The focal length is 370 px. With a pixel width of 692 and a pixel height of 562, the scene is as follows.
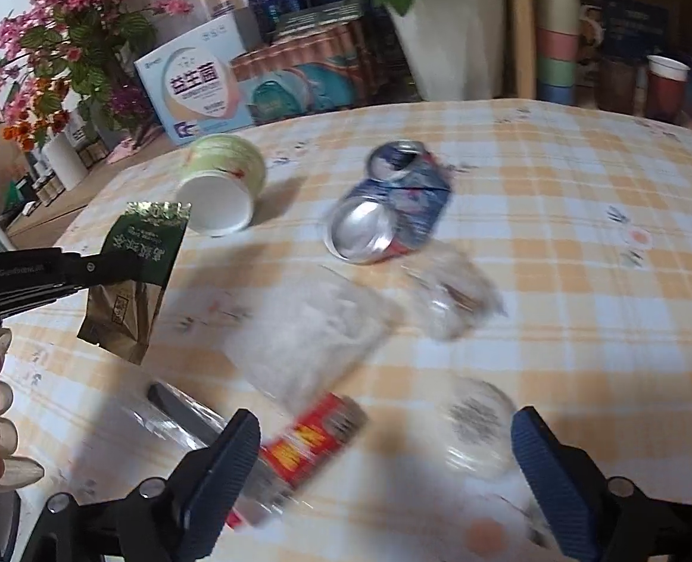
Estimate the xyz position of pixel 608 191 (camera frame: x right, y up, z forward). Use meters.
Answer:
(0.220, 0.084, 0.249)

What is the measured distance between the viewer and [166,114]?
0.68 meters

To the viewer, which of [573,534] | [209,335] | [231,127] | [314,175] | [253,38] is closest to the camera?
[573,534]

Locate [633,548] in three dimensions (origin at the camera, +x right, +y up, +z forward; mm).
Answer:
(53, -49, 38)

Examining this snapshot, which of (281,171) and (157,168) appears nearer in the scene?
(281,171)

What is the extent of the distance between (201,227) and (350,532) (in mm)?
277

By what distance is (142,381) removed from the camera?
229 millimetres

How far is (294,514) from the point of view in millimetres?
146

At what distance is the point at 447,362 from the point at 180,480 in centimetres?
14.5

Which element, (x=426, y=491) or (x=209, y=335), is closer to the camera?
(x=426, y=491)

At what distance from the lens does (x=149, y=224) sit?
228 mm

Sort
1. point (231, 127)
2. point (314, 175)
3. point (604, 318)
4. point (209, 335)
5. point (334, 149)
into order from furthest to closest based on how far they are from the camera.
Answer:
point (231, 127)
point (334, 149)
point (314, 175)
point (209, 335)
point (604, 318)

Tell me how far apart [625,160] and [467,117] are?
7.49 inches

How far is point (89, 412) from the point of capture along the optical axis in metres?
0.22

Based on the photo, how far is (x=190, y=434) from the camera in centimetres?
17.5

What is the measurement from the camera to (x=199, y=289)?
0.28 meters

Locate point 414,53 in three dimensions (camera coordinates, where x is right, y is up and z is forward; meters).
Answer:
(0.087, 0.330, 0.450)

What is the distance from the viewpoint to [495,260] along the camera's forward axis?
22.3cm

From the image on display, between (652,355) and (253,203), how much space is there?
0.31 meters

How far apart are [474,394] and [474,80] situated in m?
0.46

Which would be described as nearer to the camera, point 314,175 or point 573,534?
point 573,534

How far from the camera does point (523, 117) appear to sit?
372 mm

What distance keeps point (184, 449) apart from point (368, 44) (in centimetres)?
60.5
